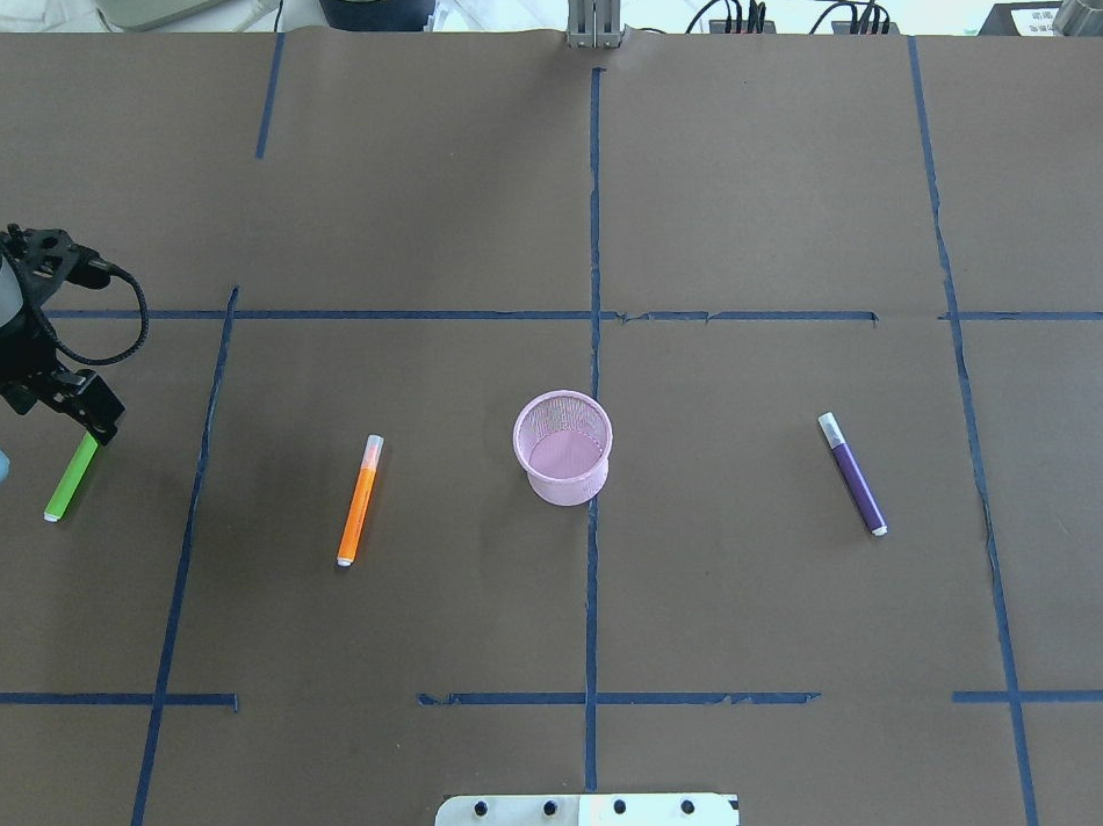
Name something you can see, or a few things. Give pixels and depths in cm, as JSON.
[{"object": "orange highlighter pen", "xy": [354, 522], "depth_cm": 80.3}, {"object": "purple highlighter pen", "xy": [851, 473], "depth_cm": 82.6}, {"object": "aluminium frame post", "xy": [593, 21], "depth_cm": 99.6}, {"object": "small metal cup", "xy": [1079, 15], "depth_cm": 107.5}]
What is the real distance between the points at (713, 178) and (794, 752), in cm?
63.3
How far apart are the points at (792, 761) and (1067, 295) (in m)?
0.59
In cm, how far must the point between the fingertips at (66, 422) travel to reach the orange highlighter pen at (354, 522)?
30.2
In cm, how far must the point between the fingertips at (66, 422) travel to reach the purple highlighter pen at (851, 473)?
78.5
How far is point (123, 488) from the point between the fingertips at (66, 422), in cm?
8.3
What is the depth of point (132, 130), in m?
0.98
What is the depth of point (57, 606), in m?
0.78
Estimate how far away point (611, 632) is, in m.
0.78
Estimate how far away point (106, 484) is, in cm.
82.3
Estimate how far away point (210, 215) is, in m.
0.94
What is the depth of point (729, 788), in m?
0.73
